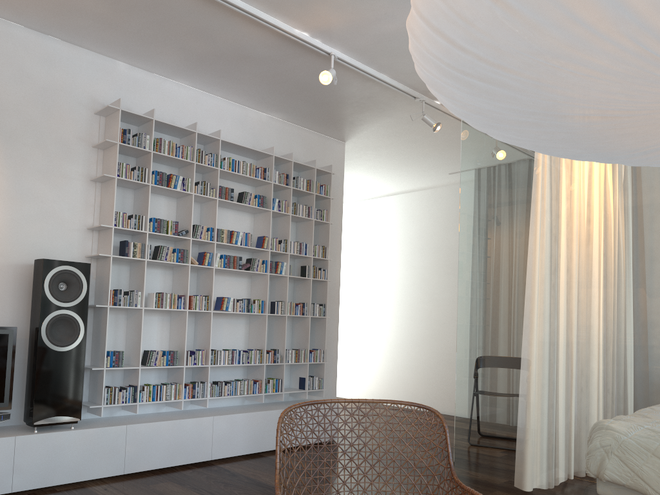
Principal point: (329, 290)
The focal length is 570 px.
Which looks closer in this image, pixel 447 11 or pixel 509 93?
pixel 447 11

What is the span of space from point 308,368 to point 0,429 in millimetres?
2332

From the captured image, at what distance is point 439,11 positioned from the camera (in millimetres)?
1010

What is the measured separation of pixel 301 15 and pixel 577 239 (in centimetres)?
202

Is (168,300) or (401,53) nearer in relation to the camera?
(401,53)

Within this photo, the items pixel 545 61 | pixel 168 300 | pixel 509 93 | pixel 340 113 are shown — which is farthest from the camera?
pixel 340 113

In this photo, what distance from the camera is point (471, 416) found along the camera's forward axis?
2.81 m

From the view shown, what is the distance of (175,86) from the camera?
4283 mm

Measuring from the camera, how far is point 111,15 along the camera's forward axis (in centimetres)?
338

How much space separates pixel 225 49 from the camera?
148 inches

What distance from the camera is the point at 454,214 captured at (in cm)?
686

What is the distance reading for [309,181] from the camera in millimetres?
4954

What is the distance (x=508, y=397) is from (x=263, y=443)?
2.25 m

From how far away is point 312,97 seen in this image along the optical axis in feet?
14.7

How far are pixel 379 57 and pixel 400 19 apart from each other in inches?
19.4

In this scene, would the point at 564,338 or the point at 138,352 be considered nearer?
the point at 564,338

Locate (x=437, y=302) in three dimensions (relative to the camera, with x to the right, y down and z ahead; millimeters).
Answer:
(1315, 149, 6941)

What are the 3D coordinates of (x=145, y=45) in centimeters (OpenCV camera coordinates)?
(-121, -160, 373)

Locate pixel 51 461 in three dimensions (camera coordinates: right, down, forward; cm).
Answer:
(-160, 99, 328)

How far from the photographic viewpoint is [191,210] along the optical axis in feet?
13.5

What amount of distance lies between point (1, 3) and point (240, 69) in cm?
147

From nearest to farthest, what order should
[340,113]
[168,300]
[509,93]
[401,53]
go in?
[509,93] < [401,53] < [168,300] < [340,113]

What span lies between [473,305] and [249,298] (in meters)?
2.33
